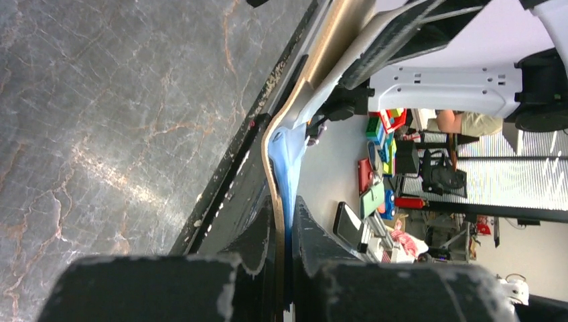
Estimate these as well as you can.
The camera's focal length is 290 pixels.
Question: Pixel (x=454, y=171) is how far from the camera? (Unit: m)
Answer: 3.712

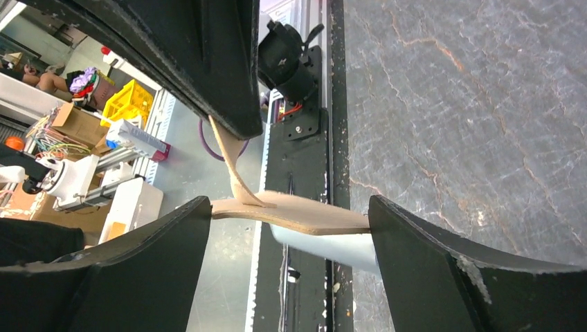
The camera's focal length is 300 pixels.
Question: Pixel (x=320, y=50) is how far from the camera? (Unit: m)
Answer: 0.565

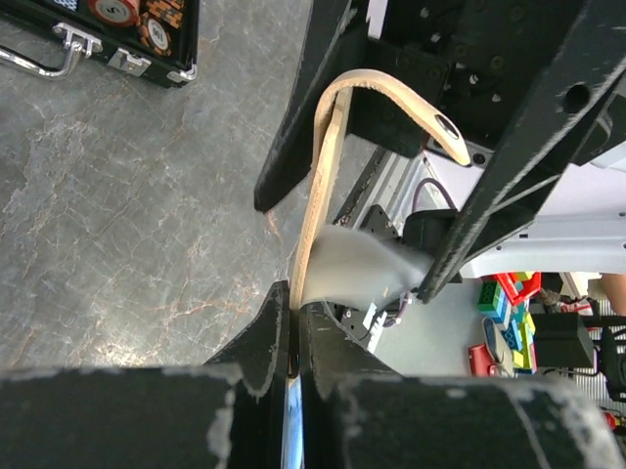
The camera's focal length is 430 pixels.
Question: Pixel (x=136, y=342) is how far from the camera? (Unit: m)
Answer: 0.345

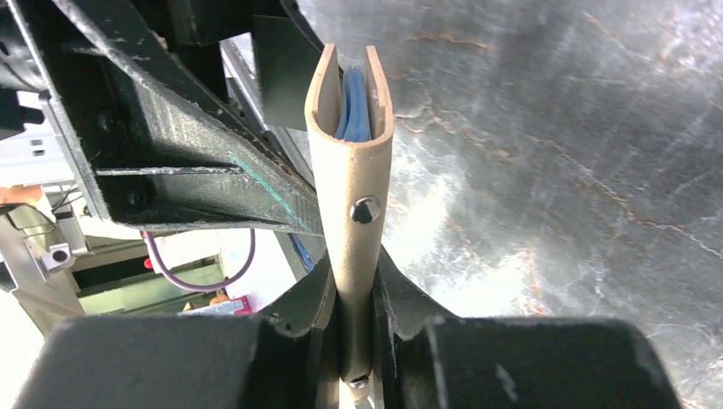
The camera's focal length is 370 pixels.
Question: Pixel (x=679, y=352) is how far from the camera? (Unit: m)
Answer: 0.113

